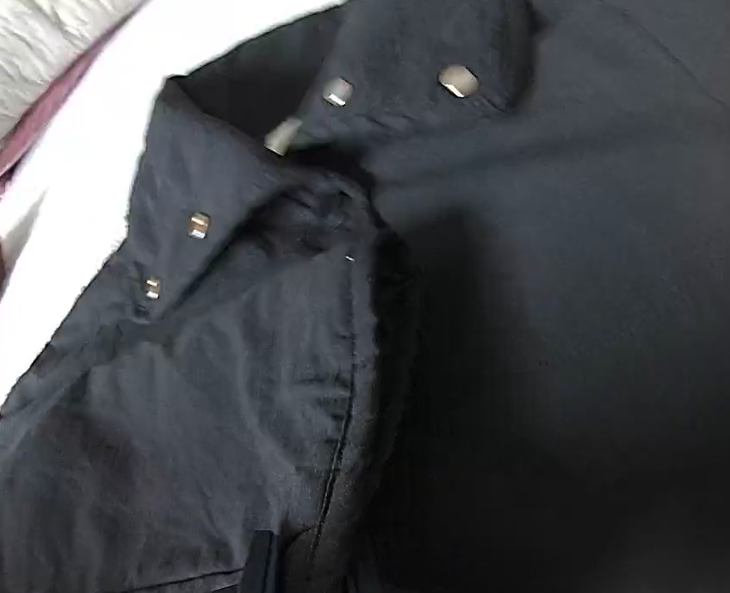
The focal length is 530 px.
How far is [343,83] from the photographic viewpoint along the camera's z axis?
21.8 cm

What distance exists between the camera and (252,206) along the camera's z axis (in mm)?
214

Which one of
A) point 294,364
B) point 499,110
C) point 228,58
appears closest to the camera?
point 294,364

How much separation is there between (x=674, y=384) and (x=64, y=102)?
133.9cm

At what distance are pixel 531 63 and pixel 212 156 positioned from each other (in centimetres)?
14.5

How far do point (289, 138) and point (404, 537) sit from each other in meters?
0.175

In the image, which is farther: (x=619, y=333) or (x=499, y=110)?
(x=499, y=110)

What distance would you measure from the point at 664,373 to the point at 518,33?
0.151m

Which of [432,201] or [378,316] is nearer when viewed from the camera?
[378,316]

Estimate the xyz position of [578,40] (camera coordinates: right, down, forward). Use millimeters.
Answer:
(90, -111, 193)

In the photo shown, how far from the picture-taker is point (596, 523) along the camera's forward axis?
4.40 inches

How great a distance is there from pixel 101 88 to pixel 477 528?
0.950m

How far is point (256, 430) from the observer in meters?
0.141

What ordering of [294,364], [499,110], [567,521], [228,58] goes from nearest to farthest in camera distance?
1. [567,521]
2. [294,364]
3. [499,110]
4. [228,58]

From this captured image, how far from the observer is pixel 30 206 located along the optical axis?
699 mm

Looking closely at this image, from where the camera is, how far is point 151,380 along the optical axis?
0.182 meters

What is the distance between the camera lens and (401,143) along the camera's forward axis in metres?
0.213

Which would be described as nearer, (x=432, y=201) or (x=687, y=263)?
(x=687, y=263)

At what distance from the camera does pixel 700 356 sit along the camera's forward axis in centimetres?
11.7

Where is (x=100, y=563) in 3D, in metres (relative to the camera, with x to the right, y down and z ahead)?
(-0.091, 0.089, 0.149)

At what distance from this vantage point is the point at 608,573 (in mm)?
103

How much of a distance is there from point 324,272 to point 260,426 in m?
0.048

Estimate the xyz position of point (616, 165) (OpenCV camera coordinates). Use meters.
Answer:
(0.082, -0.046, 0.158)
